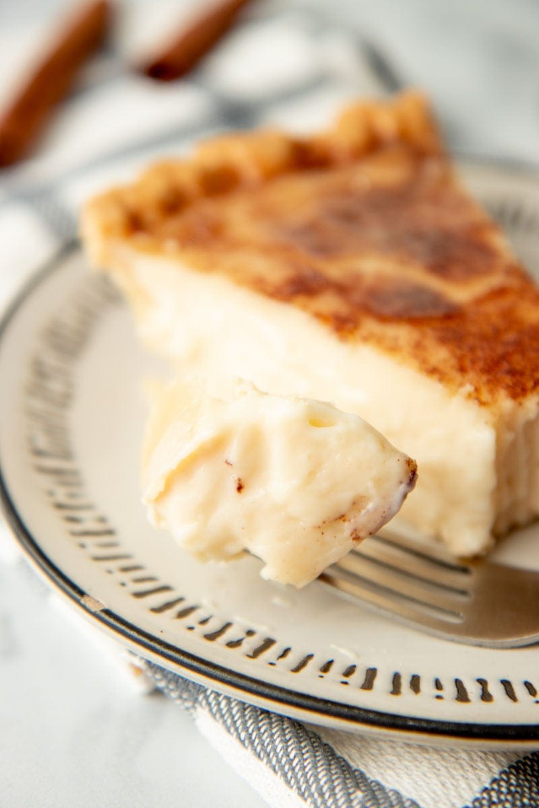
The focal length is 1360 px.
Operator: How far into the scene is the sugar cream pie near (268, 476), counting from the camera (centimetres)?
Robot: The sugar cream pie near (268, 476) sits about 25.1 centimetres away.
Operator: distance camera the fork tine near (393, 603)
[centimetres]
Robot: It's about 25.9 centimetres away.
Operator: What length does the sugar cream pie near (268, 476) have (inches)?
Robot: I'd guess 1.9 inches.
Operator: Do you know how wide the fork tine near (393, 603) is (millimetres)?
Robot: I'd put it at 4 millimetres.
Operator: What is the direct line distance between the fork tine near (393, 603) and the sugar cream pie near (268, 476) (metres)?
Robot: Looks like 0.035 metres.
